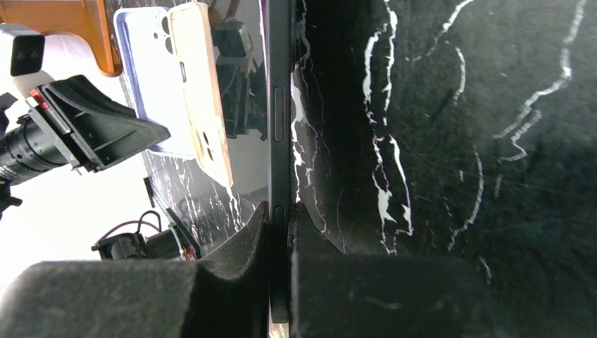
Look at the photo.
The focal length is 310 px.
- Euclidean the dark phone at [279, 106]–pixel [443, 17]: 0.059 m
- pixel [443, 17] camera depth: 0.095 m
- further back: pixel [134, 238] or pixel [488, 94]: pixel [134, 238]
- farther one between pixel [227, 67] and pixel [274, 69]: pixel [227, 67]
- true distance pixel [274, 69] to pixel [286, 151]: 0.028 m
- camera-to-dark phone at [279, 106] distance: 0.103 m
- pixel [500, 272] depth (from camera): 0.105 m
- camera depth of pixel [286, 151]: 0.109 m
